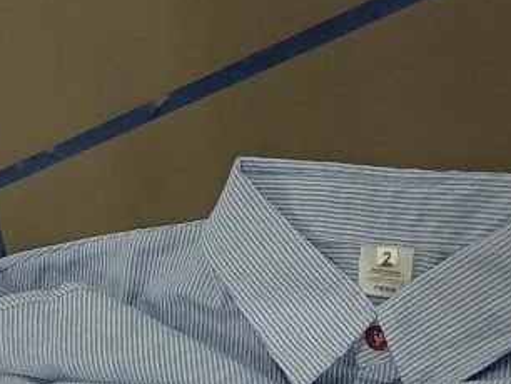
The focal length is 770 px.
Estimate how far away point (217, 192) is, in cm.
39.1
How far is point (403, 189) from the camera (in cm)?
34.9
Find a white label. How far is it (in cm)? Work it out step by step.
Location: (383, 264)
Edge pixels: (360, 269), (412, 273)
Span in the image = √((412 - 360)² + (273 - 269)²) = 52 px
True span ≈ 2.3 cm
Depth = focal length · true span / span in the image = 770 · 2.3 / 52 = 34.1 cm
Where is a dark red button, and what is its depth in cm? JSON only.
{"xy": [376, 339], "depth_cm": 35.3}
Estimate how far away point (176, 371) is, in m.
0.38
